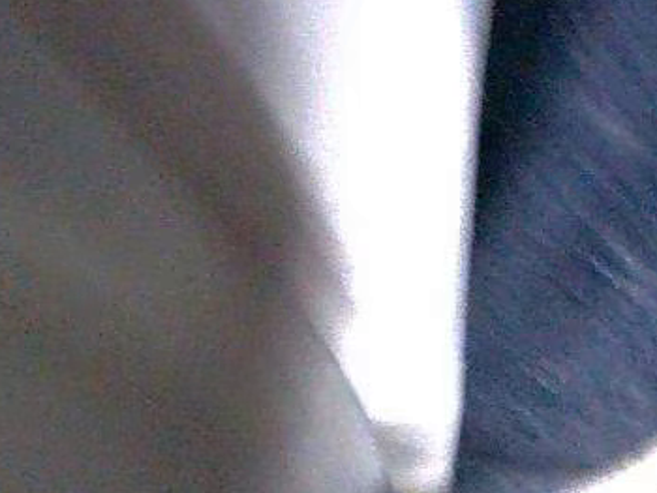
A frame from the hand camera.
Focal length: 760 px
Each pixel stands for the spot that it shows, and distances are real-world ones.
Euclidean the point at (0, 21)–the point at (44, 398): 4 centimeters.
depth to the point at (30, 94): 8 centimeters.
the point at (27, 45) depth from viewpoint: 8 centimeters.
